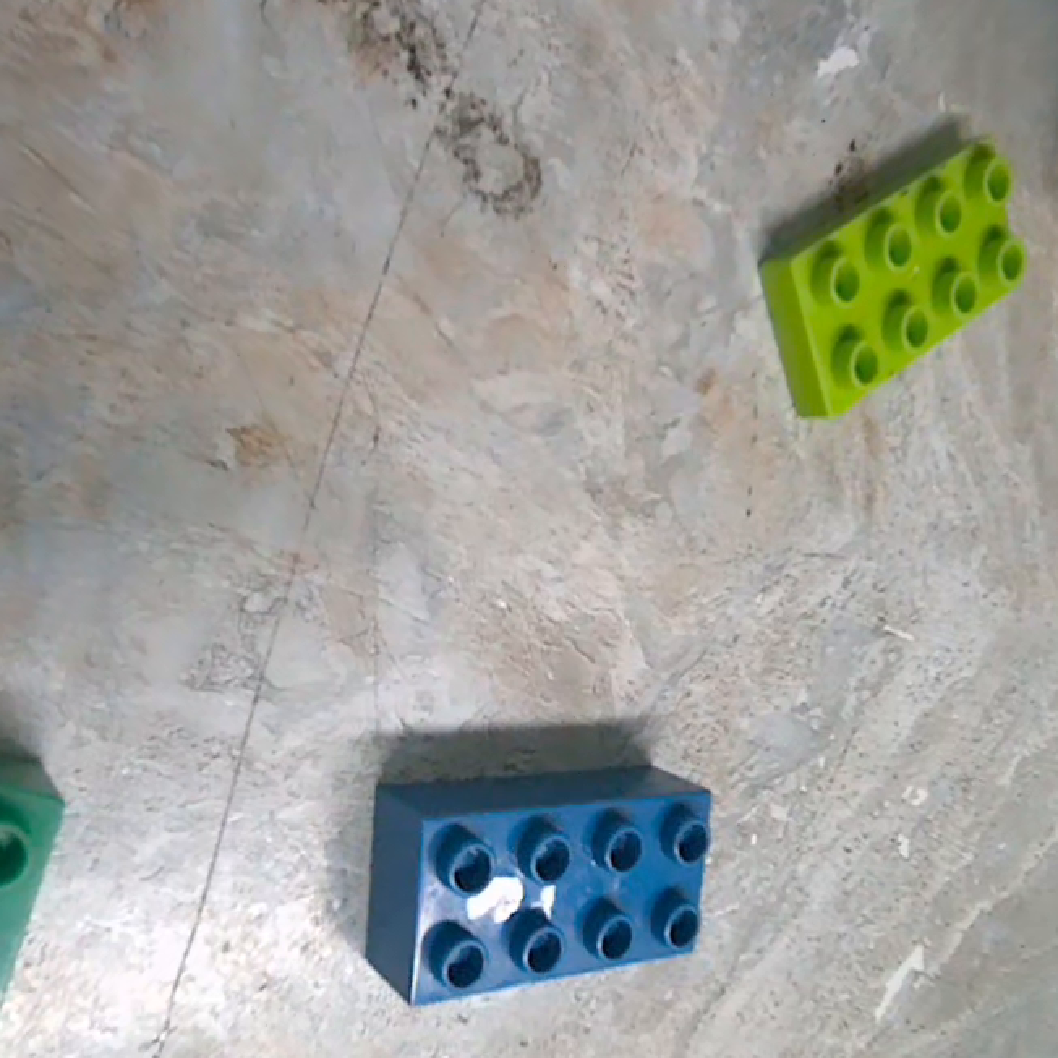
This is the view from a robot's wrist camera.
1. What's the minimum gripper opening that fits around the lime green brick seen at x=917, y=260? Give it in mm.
Around 31 mm
